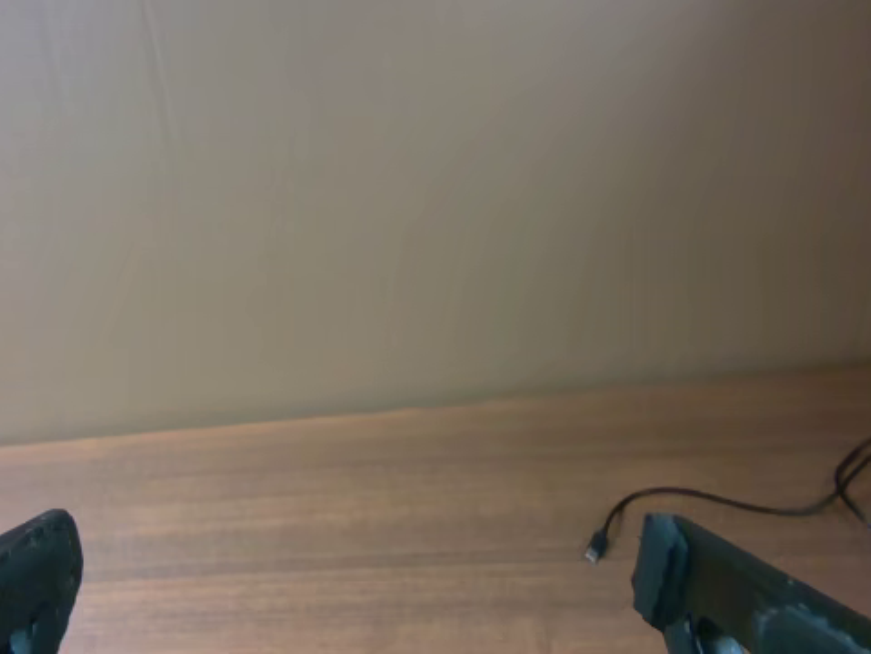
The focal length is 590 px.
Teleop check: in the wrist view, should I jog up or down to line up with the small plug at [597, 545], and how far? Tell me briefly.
Looks like 10.0 in down.
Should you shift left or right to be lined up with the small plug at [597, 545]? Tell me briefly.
My answer: right.
